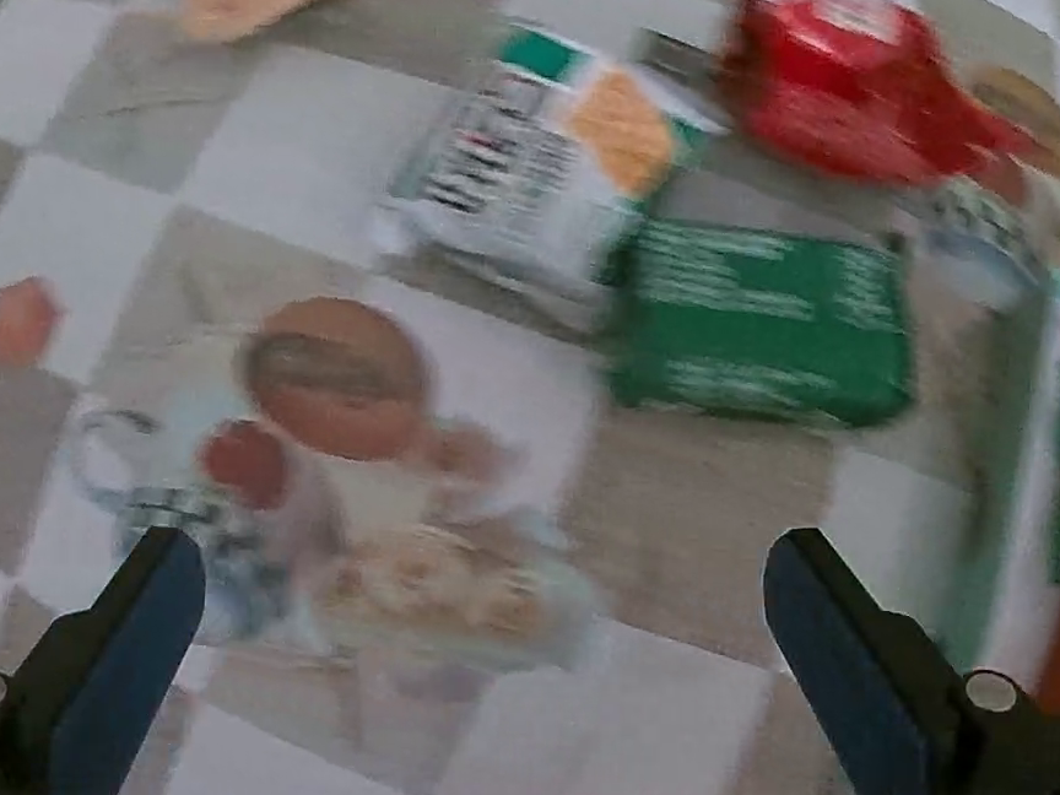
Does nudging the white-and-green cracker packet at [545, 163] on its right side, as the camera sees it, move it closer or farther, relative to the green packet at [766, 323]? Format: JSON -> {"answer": "farther"}
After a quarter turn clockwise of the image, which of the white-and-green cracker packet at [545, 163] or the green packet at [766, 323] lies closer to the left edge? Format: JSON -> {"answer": "the green packet"}
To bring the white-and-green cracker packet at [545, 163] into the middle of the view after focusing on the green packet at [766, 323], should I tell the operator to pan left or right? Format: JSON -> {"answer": "left"}
